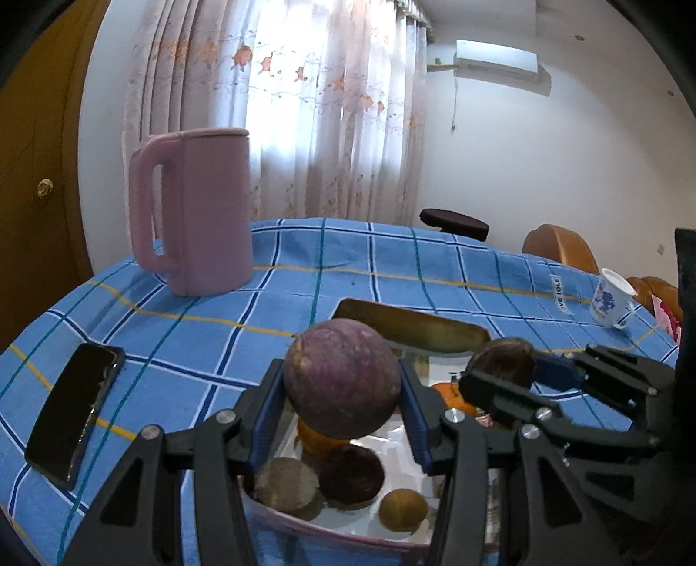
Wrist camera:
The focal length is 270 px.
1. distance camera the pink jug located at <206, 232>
11.4 in
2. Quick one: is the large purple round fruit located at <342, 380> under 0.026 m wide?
No
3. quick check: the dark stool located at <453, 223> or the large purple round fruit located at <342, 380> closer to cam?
The large purple round fruit
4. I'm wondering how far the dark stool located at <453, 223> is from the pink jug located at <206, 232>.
78.4 in
